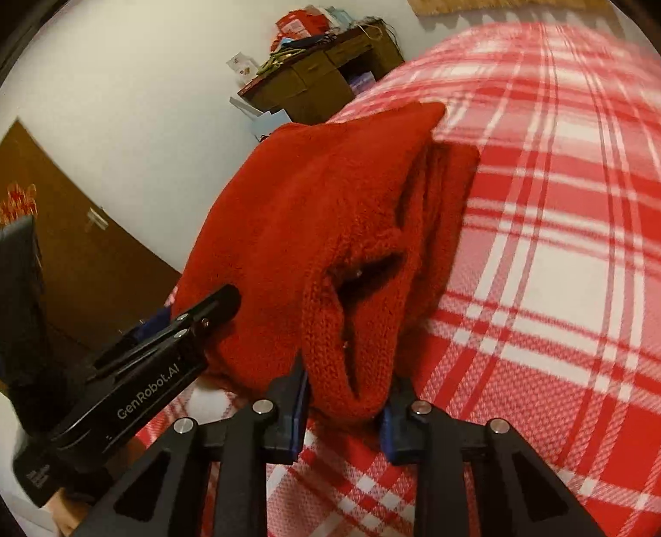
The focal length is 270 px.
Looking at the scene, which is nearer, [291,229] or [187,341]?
[187,341]

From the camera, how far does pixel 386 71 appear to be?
1.499 metres

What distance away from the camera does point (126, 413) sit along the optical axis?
7.4 cm

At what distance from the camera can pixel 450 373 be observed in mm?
88

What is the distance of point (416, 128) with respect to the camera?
14.4 centimetres

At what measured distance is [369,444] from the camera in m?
0.087

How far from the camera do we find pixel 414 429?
0.065 m

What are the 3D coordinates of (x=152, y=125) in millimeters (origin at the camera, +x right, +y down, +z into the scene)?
(-1088, -895, 1172)

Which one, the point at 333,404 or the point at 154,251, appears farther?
the point at 154,251

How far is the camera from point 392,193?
0.373ft

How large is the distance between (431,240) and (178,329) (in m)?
0.133

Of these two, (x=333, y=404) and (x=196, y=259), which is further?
(x=196, y=259)

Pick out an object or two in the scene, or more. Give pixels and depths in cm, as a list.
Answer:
- sweater (314, 207): 14.0 cm

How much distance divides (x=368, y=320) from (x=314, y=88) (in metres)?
1.550

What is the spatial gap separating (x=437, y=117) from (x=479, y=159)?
0.041m

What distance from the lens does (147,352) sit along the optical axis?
9.1 cm

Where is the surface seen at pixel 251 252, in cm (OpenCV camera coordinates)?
(-4.8, -1.0, 15.5)

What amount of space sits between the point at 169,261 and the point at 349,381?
1762 mm
